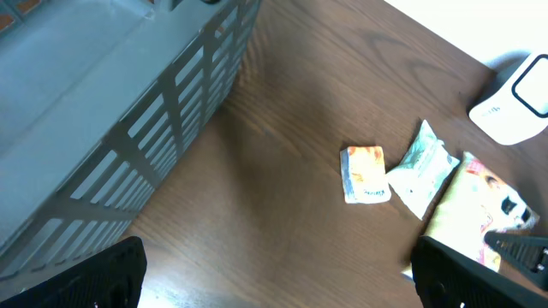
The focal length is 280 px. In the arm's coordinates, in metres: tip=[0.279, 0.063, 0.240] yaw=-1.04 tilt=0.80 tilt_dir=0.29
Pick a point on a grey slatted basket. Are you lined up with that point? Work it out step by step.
Grey slatted basket: at (145, 133)
Going straight down, the gripper lands at: (224, 247)
Offset right in the image ≈ -0.061 m
Offset up in the image ≈ 0.064 m
Image right, in the arm's axes = (cos(yaw), sin(yaw)) = (cos(-1.04), sin(-1.04)) = (0.506, -0.862)
Image up, in the arm's axes = (-sin(yaw), cos(yaw)) = (0.862, 0.506)
Move = offset right × image right + offset up × image up = -0.061 × (0.506, -0.862) + 0.064 × (0.862, 0.506) = (0.024, 0.085) m
Target = tip + move = (0.279, 0.063) + (0.024, 0.085) = (0.303, 0.148) m
Length of the move = √(0.024² + 0.085²) = 0.088 m
Lined up (within 0.02 m)? 0.088 ≥ 0.02, so no
